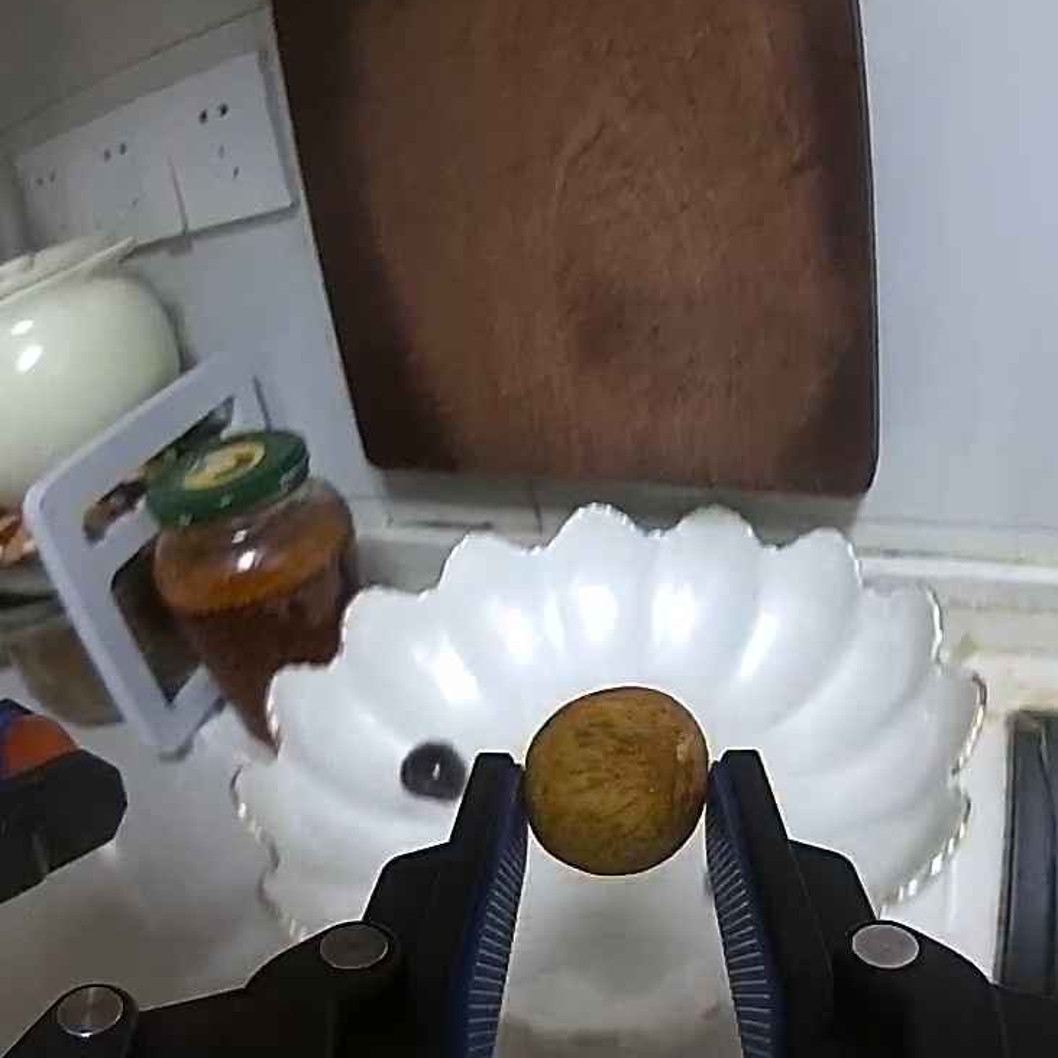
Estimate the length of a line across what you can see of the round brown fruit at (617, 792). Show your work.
True size ≈ 2.7 cm
Edge pixels: (617, 686), (617, 877)
Apparent size = 877 - 686 = 191 px
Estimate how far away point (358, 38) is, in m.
0.35
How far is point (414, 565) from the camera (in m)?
0.52
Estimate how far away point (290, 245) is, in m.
0.45
